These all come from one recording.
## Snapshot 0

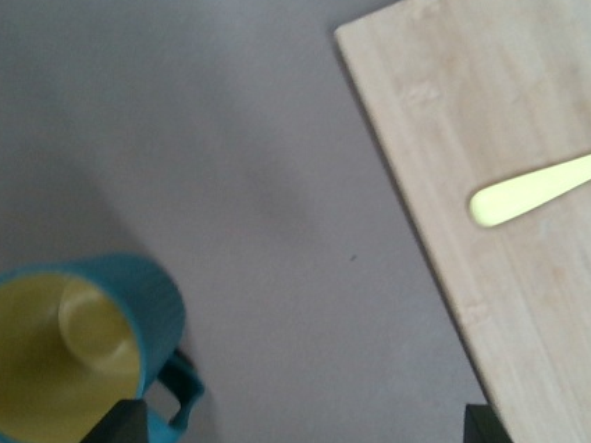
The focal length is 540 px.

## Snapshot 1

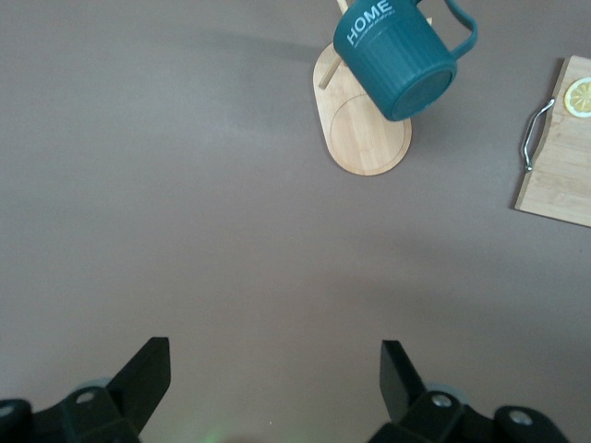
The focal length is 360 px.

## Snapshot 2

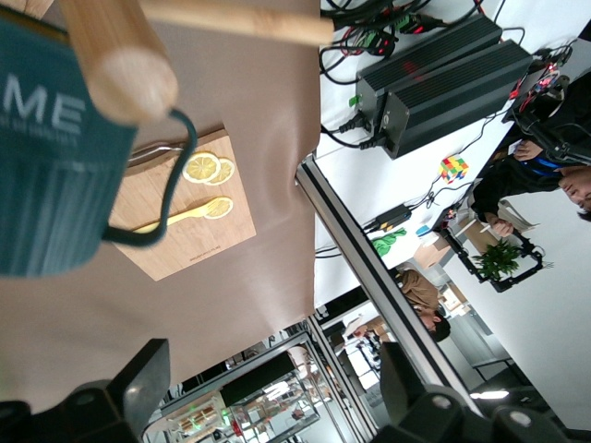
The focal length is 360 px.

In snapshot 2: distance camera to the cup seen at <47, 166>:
0.13 metres.
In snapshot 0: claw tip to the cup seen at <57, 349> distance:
0.21 metres.
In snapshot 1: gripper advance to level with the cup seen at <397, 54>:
0.17 metres.
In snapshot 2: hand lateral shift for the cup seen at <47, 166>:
0.08 metres left.
